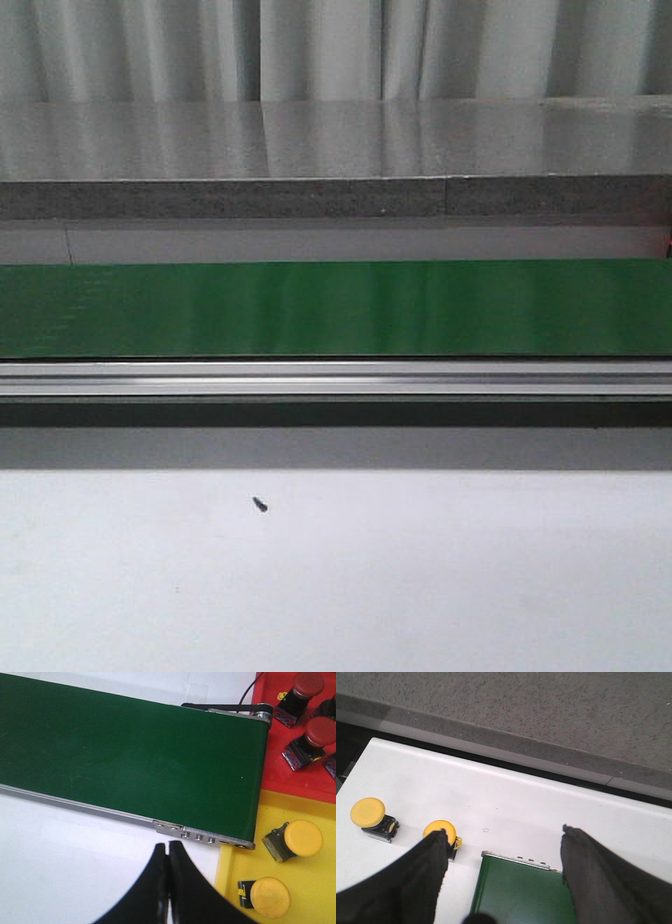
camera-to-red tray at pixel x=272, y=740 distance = 38.6 cm
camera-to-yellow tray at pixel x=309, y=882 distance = 32.5 cm
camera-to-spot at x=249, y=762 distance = 30.4 cm
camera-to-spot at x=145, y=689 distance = 42.5 cm
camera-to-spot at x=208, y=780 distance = 29.9 cm
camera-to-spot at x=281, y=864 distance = 33.4 cm
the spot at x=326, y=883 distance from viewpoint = 32.4 cm
